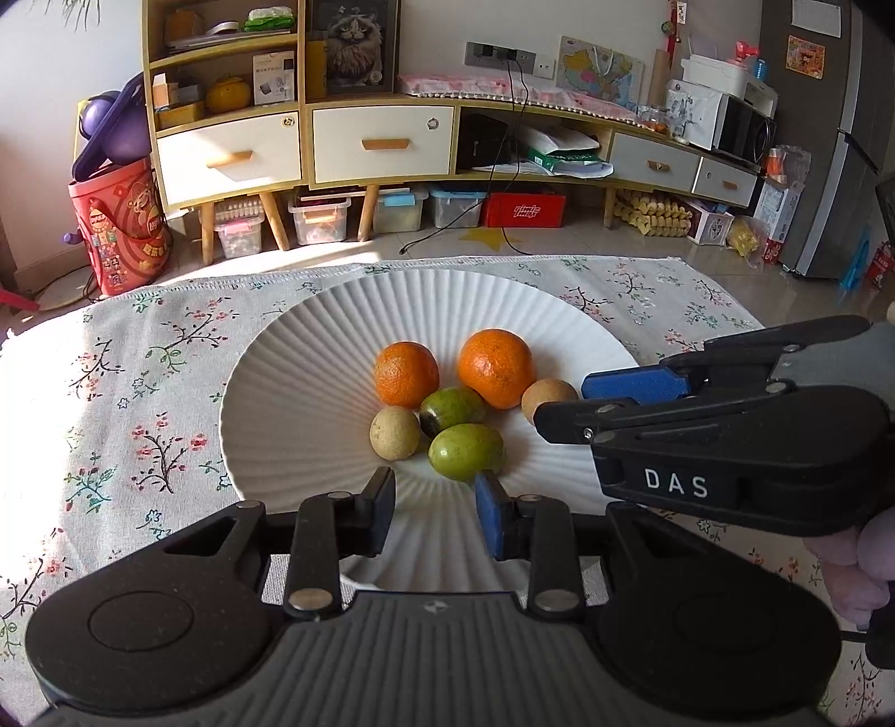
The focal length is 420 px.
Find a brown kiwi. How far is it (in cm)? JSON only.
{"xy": [549, 399], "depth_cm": 18.5}
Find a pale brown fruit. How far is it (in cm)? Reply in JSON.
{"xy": [395, 432], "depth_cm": 19.2}
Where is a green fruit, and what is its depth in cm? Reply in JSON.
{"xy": [452, 410], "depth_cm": 20.0}
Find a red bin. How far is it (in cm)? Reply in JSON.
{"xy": [121, 230], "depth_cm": 81.1}
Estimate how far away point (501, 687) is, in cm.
4.2
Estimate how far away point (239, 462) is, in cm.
15.4
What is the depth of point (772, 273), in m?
1.441
